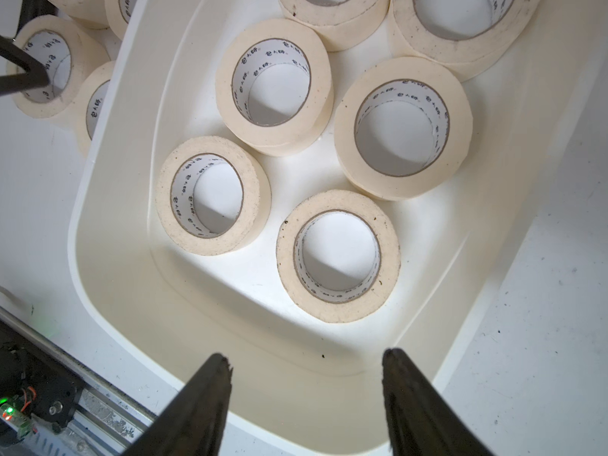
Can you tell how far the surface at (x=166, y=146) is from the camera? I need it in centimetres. 29.6 centimetres, roughly.
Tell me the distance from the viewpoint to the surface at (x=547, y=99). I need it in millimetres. The depth is 184 millimetres.
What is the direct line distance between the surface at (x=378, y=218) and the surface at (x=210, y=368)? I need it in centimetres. About 18.4 centimetres.
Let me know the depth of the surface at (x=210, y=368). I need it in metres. Depth: 0.084 metres.
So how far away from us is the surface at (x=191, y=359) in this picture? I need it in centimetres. The camera is 23.1 centimetres from the surface at (x=191, y=359).
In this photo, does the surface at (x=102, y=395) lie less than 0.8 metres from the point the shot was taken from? yes
